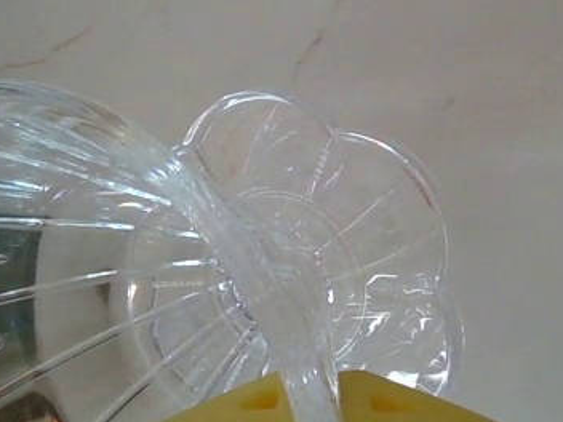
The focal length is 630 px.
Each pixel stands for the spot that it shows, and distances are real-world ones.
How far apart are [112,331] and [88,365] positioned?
0.010 m

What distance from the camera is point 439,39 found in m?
0.229

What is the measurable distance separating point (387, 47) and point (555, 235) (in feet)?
0.307

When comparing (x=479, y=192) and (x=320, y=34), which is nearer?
(x=479, y=192)

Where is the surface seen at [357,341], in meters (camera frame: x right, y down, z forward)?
(0.020, 0.034, 0.164)

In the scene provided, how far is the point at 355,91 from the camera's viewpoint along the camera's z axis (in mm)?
244

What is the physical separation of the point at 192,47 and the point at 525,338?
183 millimetres

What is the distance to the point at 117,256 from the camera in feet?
0.494

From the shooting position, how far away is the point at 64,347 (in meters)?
0.154

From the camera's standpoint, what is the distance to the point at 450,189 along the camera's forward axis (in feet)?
0.745

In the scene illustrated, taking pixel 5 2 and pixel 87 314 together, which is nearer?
pixel 87 314

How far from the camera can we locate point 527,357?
0.215 meters

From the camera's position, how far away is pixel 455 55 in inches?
8.90

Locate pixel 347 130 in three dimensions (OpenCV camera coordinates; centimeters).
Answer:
(2.6, -3.2, 24.6)

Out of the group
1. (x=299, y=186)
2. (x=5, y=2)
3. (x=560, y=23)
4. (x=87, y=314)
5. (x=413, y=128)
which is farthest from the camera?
(x=5, y=2)

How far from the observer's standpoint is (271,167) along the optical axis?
0.181 meters

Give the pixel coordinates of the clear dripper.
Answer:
[23, 275]
